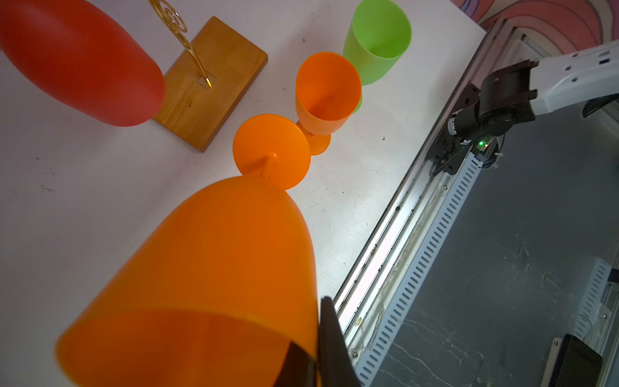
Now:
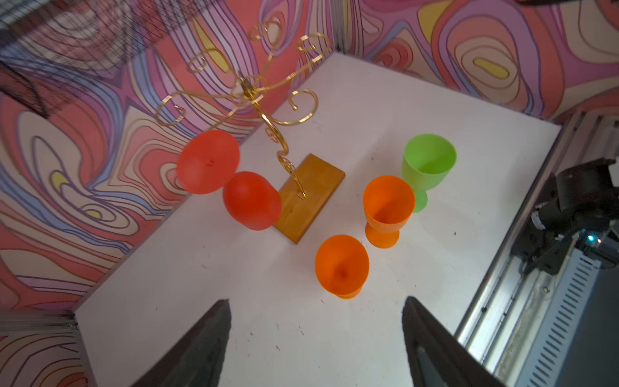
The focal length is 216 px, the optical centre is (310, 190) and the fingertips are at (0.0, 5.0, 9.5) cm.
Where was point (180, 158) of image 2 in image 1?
out of view
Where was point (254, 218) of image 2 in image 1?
[105, 102]
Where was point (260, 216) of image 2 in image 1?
[118, 99]
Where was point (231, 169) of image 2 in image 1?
out of view
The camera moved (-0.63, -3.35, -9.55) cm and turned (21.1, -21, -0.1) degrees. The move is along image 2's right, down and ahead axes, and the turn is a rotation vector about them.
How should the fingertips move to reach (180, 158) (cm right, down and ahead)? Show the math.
In image 1: out of view, so can't triangulate
Depth by eye ~ 25.1 cm
Right of the camera ~ -15.1 cm
Down from the camera ~ -3.5 cm
Offset = (right, down, depth) - fingertips = (-15.1, -3.5, 25.1) - (0.0, 5.0, 9.5) = (-15.1, -8.5, 15.6) cm
Between the fingers? no
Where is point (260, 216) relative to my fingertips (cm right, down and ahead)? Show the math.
In image 1: (118, 99)
Lens distortion: small, but non-square pixels can throw off triangulation
Depth by eye ~ 34.3 cm
Right of the camera ~ -8.0 cm
Down from the camera ~ 3.9 cm
Offset = (right, down, depth) - fingertips = (-8.0, 3.9, 34.3) - (0.0, 5.0, 9.5) = (-8.0, -1.1, 24.8) cm
Between the fingers? no
